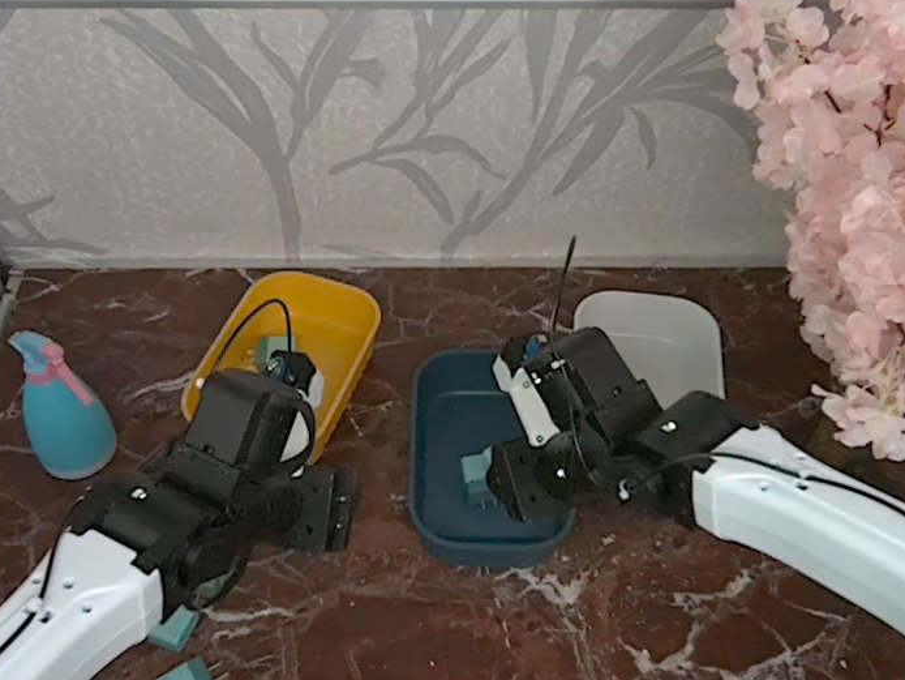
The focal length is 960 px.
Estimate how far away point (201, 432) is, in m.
0.614
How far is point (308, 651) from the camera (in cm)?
91.3
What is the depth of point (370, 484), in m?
1.029
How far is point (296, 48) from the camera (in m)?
1.044
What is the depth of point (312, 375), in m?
0.753
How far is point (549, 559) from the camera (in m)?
0.967
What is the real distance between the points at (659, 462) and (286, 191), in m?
0.713
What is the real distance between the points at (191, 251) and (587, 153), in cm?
52.0
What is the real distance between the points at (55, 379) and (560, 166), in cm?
62.8
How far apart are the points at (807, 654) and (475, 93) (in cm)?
67.7
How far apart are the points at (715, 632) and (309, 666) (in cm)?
39.0
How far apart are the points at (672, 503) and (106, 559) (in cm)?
34.9
